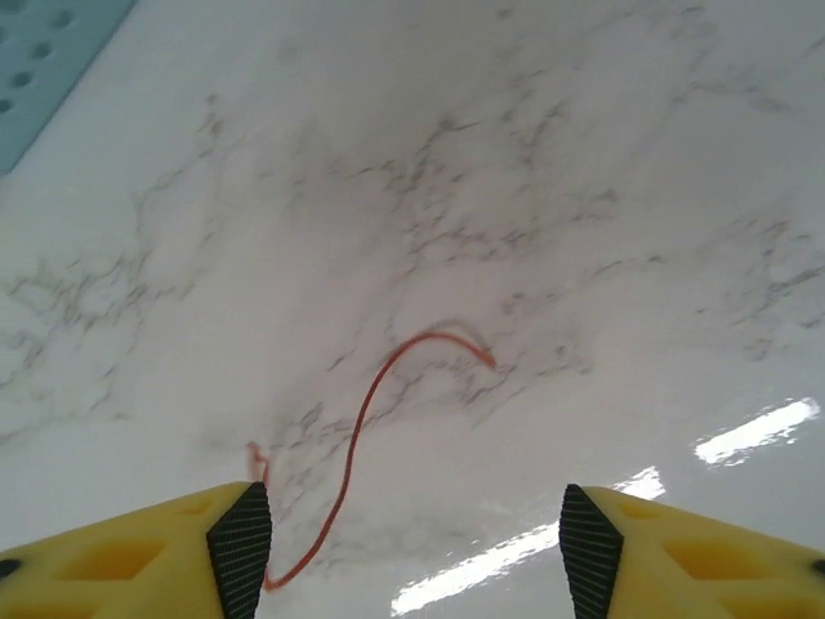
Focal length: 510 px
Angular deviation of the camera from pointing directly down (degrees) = 20
